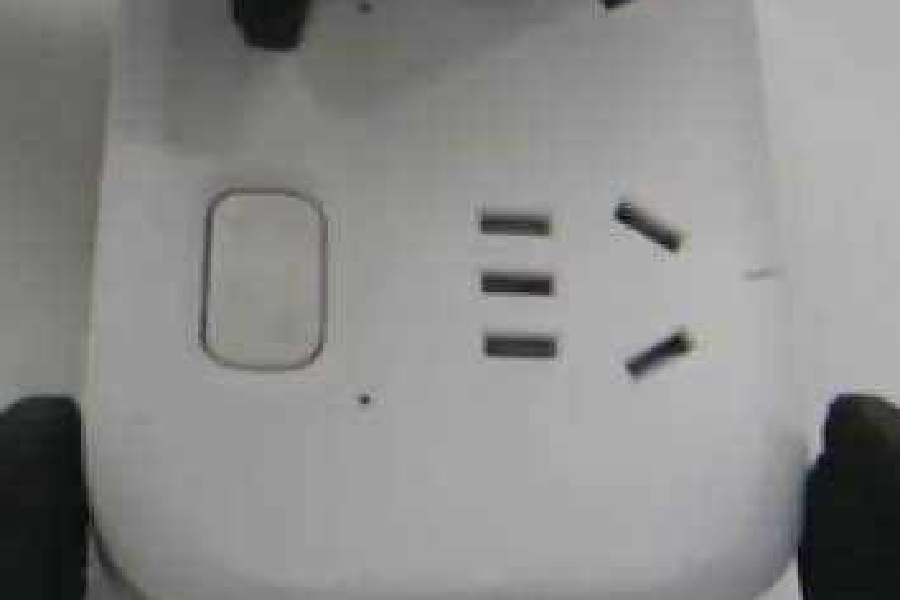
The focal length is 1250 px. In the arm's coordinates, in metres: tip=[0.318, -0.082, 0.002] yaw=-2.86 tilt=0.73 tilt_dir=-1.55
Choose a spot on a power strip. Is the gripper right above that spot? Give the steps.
Power strip: at (425, 466)
Where the gripper would land: (460, 538)
Offset right in the image ≈ -0.006 m
Offset up in the image ≈ 0.005 m
Image right, in the arm's axes = (cos(yaw), sin(yaw)) = (cos(-2.86), sin(-2.86)) = (-0.961, -0.278)
Image up, in the arm's axes = (-sin(yaw), cos(yaw)) = (0.278, -0.961)
Move = offset right × image right + offset up × image up = -0.006 × (-0.961, -0.278) + 0.005 × (0.278, -0.961) = (0.007, -0.003) m
New position = tip + move = (0.318, -0.082) + (0.007, -0.003) = (0.325, -0.085) m
Length of the move = √(0.007² + (-0.003)²) = 0.008 m
Lined up (within 0.02 m)? 0.008 < 0.02, so yes
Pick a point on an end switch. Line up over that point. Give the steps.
End switch: at (263, 280)
Where the gripper would land: (460, 538)
Offset right in the image ≈ -0.021 m
Offset up in the image ≈ 0.022 m
Image right, in the arm's axes = (cos(yaw), sin(yaw)) = (cos(-2.86), sin(-2.86)) = (-0.961, -0.278)
Image up, in the arm's axes = (-sin(yaw), cos(yaw)) = (0.278, -0.961)
Move = offset right × image right + offset up × image up = -0.021 × (-0.961, -0.278) + 0.022 × (0.278, -0.961) = (0.026, -0.015) m
New position = tip + move = (0.318, -0.082) + (0.026, -0.015) = (0.344, -0.097) m
Length of the move = √(0.026² + (-0.015)²) = 0.030 m
Lined up before moving (within 0.02 m)? 0.030 ≥ 0.02, so no
